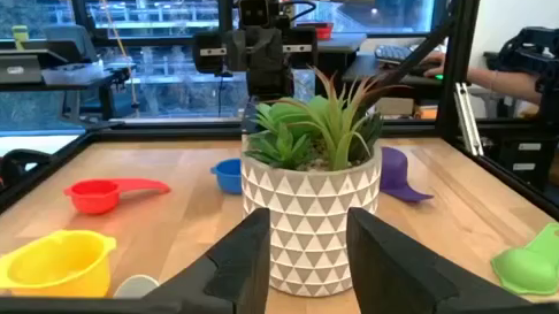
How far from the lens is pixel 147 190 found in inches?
21.45

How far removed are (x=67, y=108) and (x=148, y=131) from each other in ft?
8.315

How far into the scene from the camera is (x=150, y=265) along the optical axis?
0.383m

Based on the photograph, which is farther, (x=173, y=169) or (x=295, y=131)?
(x=173, y=169)

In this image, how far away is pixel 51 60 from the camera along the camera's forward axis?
1.938m

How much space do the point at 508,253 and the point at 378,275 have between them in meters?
0.369

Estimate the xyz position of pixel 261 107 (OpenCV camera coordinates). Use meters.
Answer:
(-0.018, -0.048, 0.363)

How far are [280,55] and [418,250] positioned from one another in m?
0.503

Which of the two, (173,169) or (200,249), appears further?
(173,169)

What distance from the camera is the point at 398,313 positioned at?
0.072 m

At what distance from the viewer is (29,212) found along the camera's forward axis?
483 millimetres

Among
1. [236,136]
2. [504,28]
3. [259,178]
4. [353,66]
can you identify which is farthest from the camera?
[504,28]

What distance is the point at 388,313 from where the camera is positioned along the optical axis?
7.7 cm

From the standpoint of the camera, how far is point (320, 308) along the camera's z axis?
1.080ft

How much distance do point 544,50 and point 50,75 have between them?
2.039 metres

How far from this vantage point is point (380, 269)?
81mm

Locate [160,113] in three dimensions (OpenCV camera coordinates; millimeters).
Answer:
(-1139, -417, 3525)

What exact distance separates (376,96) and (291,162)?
488mm

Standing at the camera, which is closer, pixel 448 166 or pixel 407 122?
pixel 448 166

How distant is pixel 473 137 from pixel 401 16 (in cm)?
330.7

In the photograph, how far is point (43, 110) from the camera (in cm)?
326.6

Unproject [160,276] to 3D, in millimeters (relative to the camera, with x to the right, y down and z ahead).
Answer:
(-119, 119, 366)

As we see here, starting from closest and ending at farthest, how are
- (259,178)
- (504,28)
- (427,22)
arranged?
(259,178)
(504,28)
(427,22)
